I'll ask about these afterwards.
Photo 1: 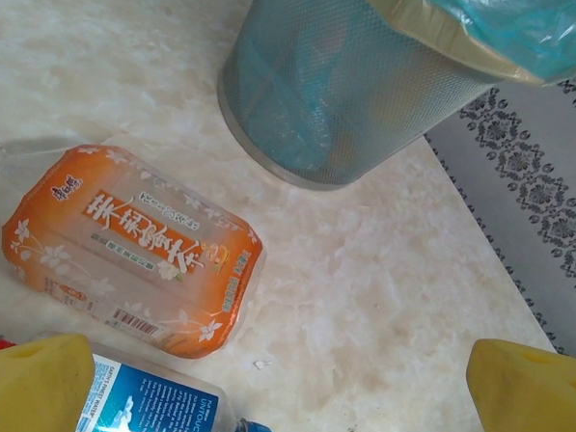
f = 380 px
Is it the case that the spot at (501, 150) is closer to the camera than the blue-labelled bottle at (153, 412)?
No
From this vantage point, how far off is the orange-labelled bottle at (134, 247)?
Its depth is about 22.0 cm.
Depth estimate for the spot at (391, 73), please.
I'd say 30.7 cm.
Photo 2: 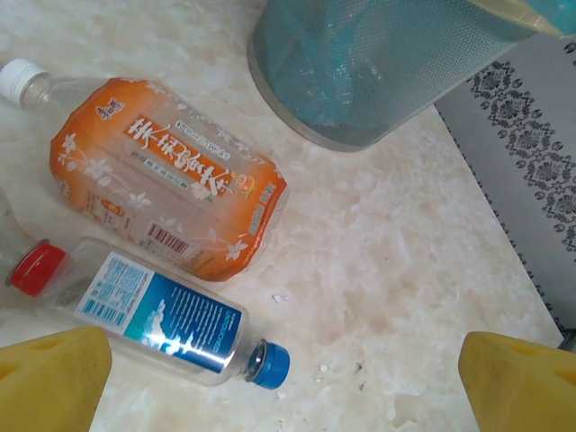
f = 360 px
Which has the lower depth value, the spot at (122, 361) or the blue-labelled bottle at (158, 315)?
The blue-labelled bottle at (158, 315).
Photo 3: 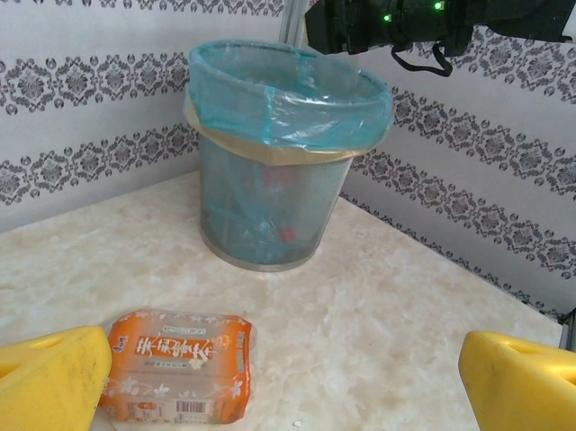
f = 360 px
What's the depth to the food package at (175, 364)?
32.9 cm or so.
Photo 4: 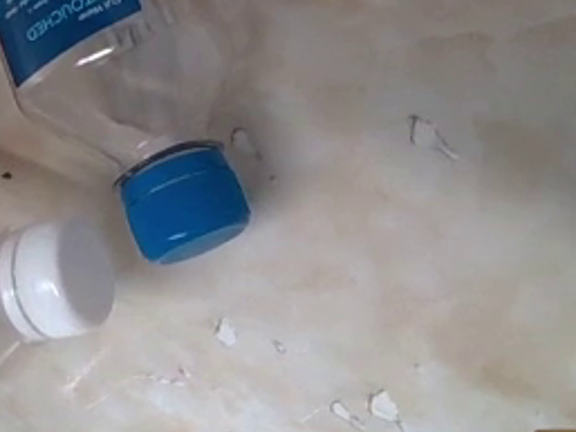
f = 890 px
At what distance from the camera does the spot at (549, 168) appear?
Maybe 23.1 cm.
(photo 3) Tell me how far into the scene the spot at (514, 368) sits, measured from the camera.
About 7.4 cm from the camera.
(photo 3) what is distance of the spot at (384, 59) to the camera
That's 69.0 cm.
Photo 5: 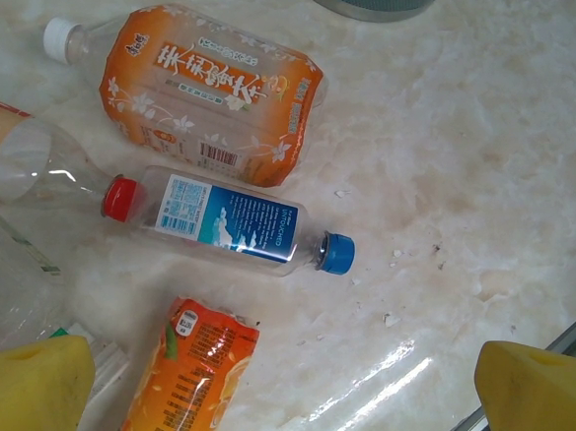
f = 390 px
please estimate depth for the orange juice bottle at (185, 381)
22.4 cm or so.
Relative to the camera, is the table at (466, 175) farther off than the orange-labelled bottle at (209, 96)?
Yes
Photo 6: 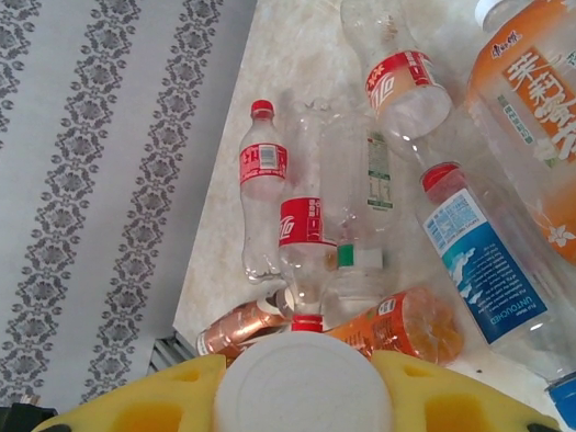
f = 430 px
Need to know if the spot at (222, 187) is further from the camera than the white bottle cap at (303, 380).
Yes
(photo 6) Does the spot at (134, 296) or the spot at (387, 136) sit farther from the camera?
The spot at (134, 296) lies farther out.
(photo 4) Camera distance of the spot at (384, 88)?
Approximately 24.5 cm.
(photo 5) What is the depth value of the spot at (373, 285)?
Approximately 33.2 cm.
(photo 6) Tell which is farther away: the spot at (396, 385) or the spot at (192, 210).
The spot at (192, 210), by depth.
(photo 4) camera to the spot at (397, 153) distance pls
That's 24.2 cm.
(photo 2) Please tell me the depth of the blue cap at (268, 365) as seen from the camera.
It's about 24.5 cm away.
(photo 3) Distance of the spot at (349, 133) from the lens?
It's about 40.3 cm away.
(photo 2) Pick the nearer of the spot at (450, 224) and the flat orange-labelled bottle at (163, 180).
The flat orange-labelled bottle at (163, 180) is nearer.
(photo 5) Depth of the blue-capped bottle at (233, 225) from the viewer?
Approximately 25.8 cm.
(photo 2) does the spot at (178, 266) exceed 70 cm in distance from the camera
No
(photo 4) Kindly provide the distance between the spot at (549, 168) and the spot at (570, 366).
Somewhere around 4.9 cm.
